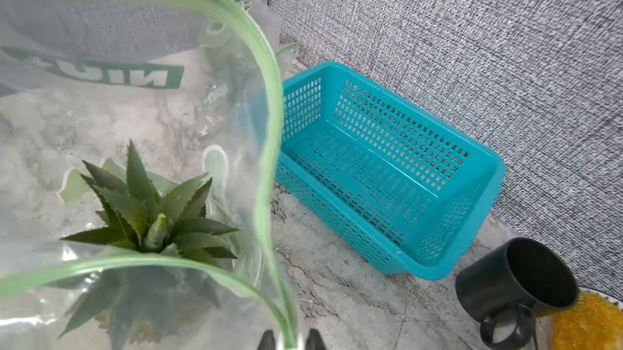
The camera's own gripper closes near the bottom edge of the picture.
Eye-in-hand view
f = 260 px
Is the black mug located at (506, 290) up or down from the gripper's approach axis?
Down
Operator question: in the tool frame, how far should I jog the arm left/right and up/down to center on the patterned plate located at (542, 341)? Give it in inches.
Right by 13.0 in, then down by 8.5 in
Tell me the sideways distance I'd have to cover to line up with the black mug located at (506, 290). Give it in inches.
Right by 10.0 in
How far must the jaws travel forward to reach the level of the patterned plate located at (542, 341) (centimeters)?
16.4 cm
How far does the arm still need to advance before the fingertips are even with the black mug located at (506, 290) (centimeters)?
16.5 cm
